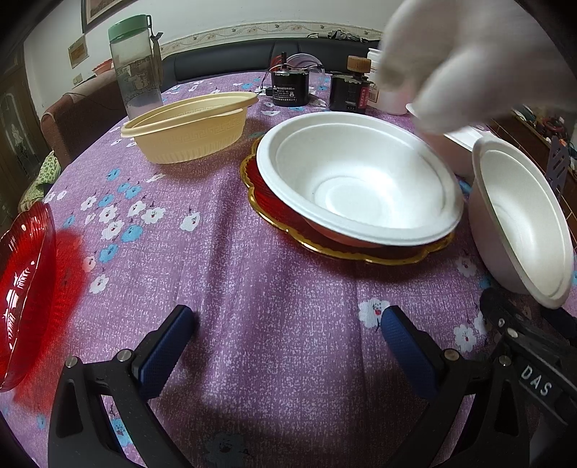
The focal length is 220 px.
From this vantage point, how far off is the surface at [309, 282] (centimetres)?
12.6
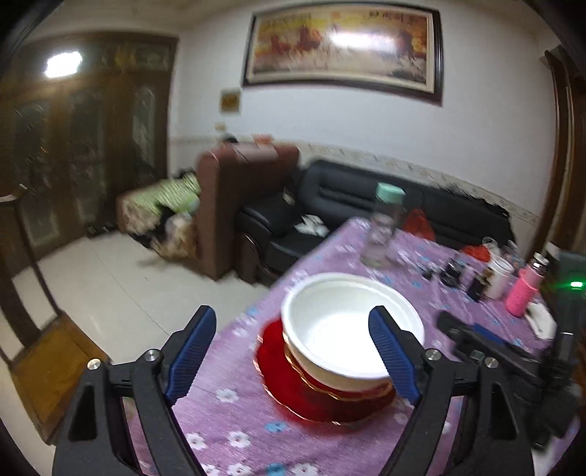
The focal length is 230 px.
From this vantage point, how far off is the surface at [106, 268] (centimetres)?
151.5
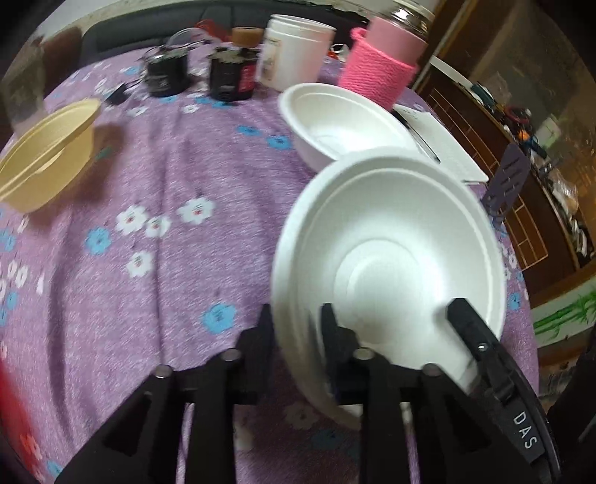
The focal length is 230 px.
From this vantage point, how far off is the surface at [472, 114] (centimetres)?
64.1
